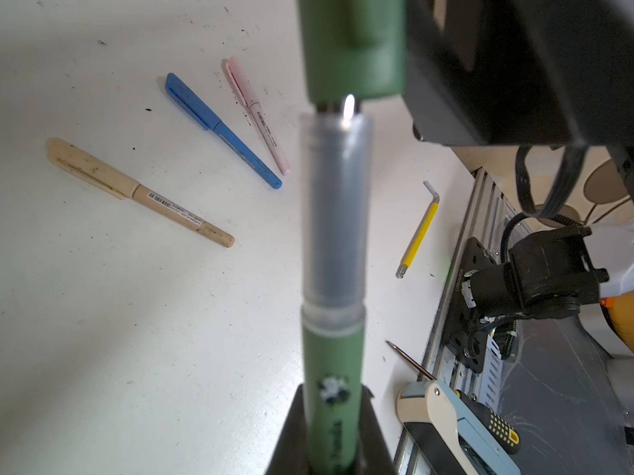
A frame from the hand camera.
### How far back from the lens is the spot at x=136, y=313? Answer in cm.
20 centimeters

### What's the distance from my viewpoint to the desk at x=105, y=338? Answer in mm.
190 millimeters

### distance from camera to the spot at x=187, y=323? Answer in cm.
22 centimeters

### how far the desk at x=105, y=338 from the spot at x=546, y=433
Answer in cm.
54 centimeters

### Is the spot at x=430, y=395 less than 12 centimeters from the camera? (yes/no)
no

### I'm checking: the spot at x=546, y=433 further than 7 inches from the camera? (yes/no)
yes

